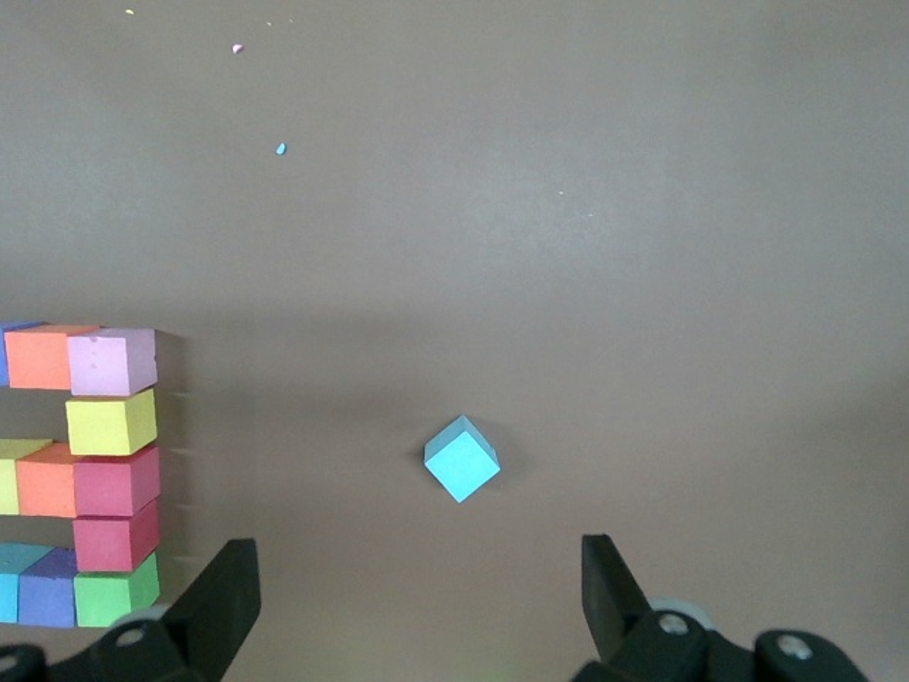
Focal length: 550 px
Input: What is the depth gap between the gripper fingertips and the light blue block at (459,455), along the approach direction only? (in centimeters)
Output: It's 40.9 cm.
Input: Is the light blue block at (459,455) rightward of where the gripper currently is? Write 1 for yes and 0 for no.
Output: 1
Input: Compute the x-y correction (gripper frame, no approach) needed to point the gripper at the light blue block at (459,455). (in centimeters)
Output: You'd move 1.7 cm right and 10.7 cm down.
